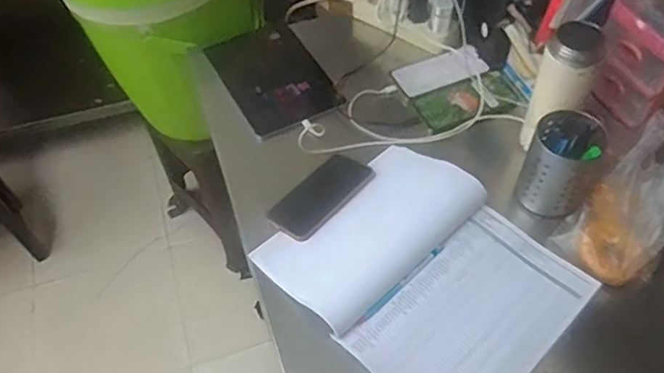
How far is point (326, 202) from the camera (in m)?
0.812
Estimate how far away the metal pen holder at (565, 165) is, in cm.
79.6
